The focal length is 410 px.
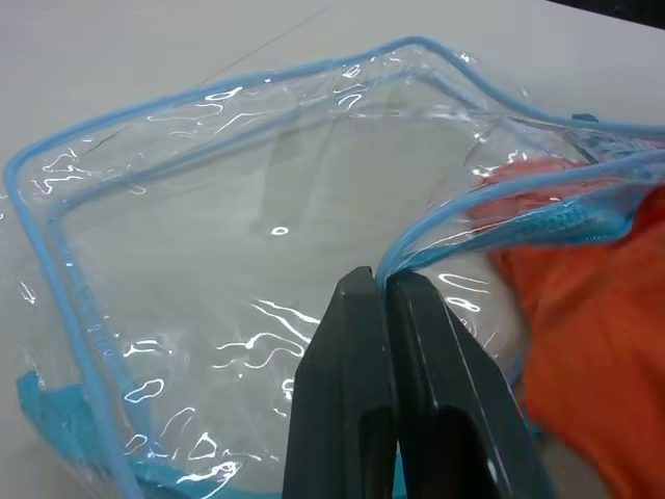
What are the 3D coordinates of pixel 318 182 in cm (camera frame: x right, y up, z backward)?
(-0.8, 3.7, -21.9)

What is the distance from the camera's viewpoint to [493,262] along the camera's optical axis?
17.1cm

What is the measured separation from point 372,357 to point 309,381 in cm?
1.1

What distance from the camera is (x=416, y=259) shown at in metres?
0.095

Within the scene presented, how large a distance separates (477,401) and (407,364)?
0.012m

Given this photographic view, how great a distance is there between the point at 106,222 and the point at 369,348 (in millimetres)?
172

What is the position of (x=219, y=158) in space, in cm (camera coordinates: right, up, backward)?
(-6.3, 5.2, -22.8)

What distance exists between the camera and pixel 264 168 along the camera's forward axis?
0.736ft

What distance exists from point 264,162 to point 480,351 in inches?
7.29

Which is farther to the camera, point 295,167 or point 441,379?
point 295,167

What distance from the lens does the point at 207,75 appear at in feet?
0.960

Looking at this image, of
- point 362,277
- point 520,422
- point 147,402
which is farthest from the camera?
point 147,402

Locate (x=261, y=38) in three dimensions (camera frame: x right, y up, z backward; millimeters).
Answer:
(-61, 183, -350)

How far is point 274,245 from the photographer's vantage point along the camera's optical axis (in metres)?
0.192

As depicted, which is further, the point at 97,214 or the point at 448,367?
the point at 97,214

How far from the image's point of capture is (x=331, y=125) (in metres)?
0.250

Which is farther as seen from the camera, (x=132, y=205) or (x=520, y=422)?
(x=132, y=205)

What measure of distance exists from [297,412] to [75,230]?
17.1 centimetres

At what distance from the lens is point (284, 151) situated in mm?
234

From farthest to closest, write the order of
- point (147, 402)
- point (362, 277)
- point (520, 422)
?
point (147, 402) → point (362, 277) → point (520, 422)

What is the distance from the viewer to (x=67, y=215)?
0.191 meters

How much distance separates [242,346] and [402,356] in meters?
0.092

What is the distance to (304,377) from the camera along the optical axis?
0.214 feet
